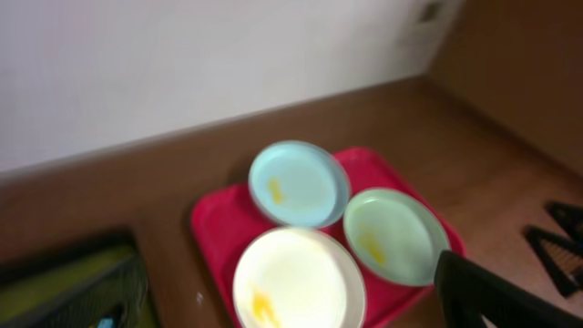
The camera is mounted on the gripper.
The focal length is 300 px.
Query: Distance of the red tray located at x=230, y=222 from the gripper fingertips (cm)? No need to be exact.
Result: 42 cm
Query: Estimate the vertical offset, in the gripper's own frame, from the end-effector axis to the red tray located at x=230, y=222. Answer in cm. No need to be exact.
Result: down 23 cm
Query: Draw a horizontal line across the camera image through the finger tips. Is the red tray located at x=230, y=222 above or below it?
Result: above
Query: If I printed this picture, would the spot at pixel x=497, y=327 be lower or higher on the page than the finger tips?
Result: lower
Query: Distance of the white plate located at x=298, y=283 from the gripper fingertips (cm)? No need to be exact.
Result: 37 cm
